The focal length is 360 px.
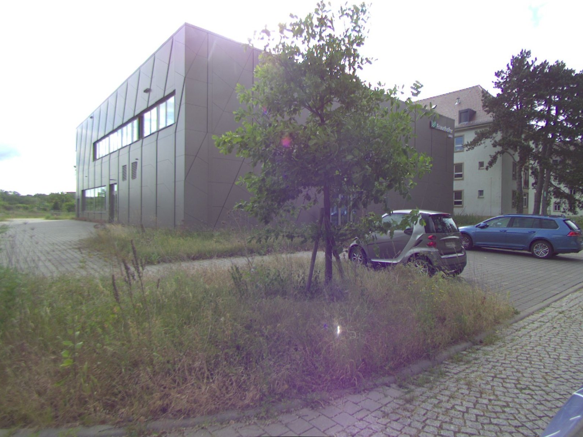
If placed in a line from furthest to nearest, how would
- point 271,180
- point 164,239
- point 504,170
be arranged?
point 504,170, point 164,239, point 271,180

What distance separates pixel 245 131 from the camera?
5.15 meters

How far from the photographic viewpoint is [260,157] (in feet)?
19.2

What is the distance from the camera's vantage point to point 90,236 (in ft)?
44.0

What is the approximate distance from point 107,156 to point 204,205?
15.2m

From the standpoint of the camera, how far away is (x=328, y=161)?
5348 millimetres

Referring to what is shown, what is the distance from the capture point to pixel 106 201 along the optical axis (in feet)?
95.2

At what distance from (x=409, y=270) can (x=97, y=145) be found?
32934mm

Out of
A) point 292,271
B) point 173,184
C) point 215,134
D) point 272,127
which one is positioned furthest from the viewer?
point 173,184

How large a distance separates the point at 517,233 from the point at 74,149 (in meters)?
43.1

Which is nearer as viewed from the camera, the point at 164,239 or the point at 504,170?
the point at 164,239

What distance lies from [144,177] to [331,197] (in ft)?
58.6

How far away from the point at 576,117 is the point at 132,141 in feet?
138

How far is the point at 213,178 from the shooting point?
61.0 feet

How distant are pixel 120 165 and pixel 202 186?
11524 mm

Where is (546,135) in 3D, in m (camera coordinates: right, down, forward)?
(28.34, -8.90, 39.93)

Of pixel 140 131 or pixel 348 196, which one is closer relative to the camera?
pixel 348 196

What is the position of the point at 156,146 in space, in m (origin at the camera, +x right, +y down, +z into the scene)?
(-7.72, -3.94, 20.59)

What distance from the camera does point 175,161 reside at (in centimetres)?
1835

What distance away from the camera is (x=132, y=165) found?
946 inches

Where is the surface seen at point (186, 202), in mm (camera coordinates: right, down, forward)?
(-5131, -761, 17625)

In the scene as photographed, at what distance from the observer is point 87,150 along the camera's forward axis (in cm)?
3447
